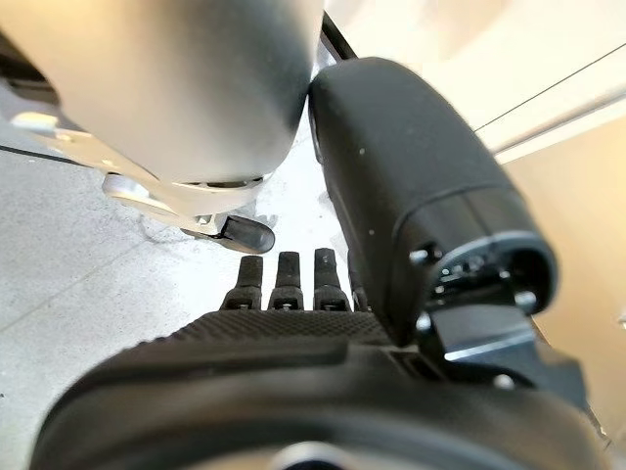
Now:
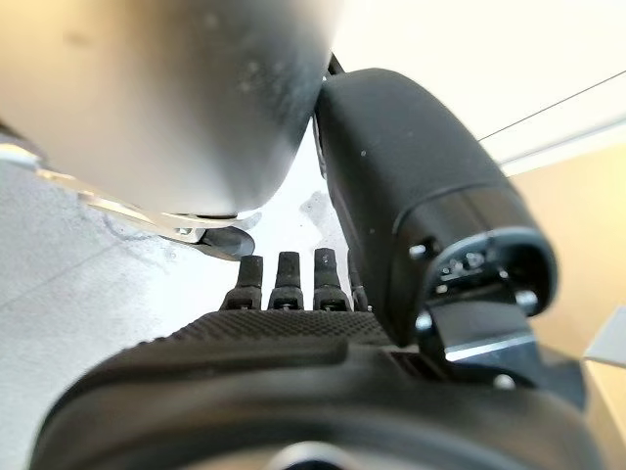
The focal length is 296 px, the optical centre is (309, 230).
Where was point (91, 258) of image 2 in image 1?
[121, 255]
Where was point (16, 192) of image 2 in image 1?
[49, 196]
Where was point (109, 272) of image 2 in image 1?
[138, 268]
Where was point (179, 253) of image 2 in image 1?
[202, 247]
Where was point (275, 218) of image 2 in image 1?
[294, 210]
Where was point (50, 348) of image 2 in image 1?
[87, 342]
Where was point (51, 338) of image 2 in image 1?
[88, 332]
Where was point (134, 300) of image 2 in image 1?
[162, 294]
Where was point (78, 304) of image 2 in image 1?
[111, 299]
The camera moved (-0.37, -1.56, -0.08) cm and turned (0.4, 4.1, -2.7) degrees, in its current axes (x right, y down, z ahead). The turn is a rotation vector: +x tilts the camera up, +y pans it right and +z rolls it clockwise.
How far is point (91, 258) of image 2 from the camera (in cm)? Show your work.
Match in image 1: (121, 255)
Lens distortion: small
With the camera's turn undone = (121, 255) rotated by (-0.4, -4.1, 2.7) degrees = (89, 249)
Shift in y = 249 - 258 = -9 px, too small to triangulate
Depth by eye ≈ 50.4 cm
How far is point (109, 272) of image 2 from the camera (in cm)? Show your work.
Match in image 1: (138, 268)
Lens distortion: small
With the camera's turn undone = (138, 268) rotated by (-0.4, -4.1, 2.7) degrees = (107, 263)
Shift in y = 263 - 272 = -9 px, too small to triangulate
Depth by eye ≈ 51.0 cm
